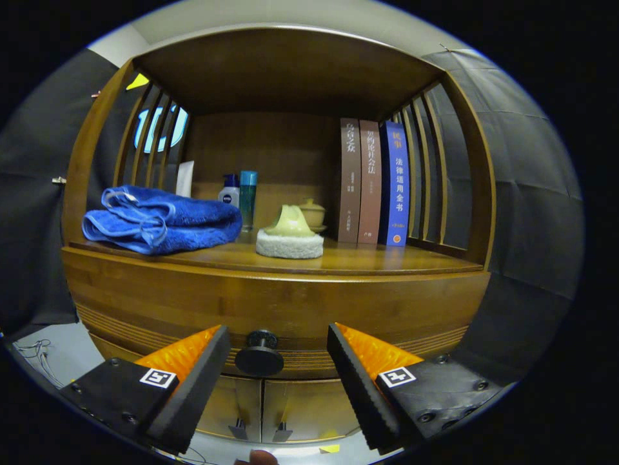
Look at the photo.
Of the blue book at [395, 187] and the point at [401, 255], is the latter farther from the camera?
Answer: No
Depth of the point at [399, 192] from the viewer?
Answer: Around 345 millimetres
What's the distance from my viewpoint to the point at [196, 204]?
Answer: Around 227 millimetres
